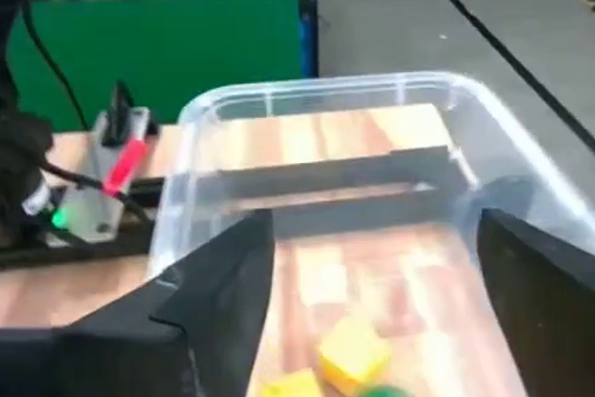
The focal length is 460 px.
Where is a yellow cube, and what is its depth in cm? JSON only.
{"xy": [353, 350], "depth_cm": 27.5}
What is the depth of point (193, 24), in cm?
119.8
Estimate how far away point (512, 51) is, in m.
2.771
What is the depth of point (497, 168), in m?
0.280
